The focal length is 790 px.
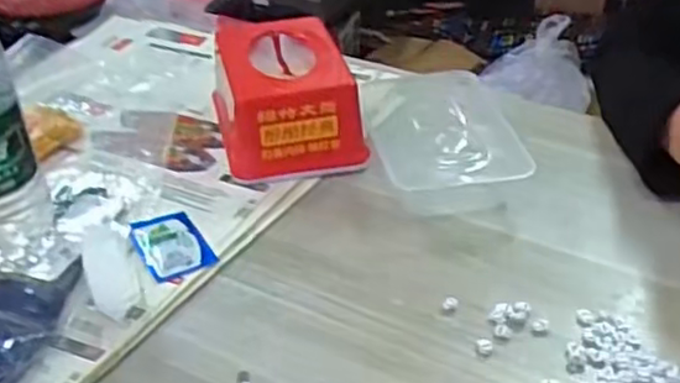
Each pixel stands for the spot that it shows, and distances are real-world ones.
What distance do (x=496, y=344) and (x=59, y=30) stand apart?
1.881 feet

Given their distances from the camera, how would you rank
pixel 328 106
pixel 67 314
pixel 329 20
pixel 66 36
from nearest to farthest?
1. pixel 67 314
2. pixel 328 106
3. pixel 66 36
4. pixel 329 20

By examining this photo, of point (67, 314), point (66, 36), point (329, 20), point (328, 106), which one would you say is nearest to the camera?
point (67, 314)

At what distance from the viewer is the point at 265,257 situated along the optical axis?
549mm

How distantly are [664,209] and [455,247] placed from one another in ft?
0.56

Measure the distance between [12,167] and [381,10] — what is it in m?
1.48

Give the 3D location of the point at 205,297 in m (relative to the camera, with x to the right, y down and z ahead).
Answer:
(-0.087, 0.069, 0.514)

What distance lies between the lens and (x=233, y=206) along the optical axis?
58.2 centimetres

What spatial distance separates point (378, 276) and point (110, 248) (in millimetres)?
181

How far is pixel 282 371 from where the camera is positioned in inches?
18.31

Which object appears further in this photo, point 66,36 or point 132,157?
point 66,36

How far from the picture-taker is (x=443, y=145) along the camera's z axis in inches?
24.77

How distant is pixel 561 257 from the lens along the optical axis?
0.55 metres

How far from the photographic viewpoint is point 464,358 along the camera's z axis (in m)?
0.48

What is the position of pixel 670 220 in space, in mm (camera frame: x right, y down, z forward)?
(244, 21, 586)

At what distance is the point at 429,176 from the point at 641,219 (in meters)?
0.16

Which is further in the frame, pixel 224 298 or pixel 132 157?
pixel 132 157

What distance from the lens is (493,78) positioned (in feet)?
5.25

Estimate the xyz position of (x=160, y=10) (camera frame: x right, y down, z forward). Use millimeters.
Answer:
(-416, -419, 1833)

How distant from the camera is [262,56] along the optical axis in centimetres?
64.4

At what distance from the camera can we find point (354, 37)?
1856 millimetres

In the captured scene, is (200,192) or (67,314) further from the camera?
(200,192)

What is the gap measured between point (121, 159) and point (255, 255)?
0.15 m
